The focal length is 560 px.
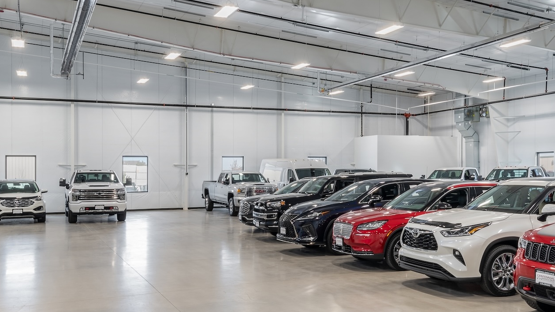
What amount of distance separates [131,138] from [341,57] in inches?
394

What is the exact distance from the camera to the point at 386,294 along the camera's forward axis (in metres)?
7.38

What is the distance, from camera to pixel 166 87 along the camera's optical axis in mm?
25795

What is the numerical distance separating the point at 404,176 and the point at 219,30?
9547mm

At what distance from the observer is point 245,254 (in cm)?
1144

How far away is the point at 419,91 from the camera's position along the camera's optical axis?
3073 centimetres

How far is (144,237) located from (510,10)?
1183cm

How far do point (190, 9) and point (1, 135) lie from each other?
11207 mm

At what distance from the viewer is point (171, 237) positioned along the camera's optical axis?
14.7 meters

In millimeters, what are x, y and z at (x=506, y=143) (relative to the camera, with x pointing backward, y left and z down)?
(-25664, -10894, -625)

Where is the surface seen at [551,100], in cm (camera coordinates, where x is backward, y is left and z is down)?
(-2306, -1177, -239)

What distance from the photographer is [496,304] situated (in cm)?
663

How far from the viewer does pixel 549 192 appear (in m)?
7.47

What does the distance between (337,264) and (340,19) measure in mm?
8663

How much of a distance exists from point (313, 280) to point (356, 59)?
569 inches

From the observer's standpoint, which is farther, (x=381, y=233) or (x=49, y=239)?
(x=49, y=239)

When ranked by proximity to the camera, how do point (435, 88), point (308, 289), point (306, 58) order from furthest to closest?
1. point (435, 88)
2. point (306, 58)
3. point (308, 289)

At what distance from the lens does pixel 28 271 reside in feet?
32.5

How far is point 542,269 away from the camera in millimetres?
5338

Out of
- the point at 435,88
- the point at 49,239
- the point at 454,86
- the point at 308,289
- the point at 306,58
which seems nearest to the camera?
the point at 308,289

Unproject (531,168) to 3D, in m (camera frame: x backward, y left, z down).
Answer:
(-18.00, -8.53, 0.41)
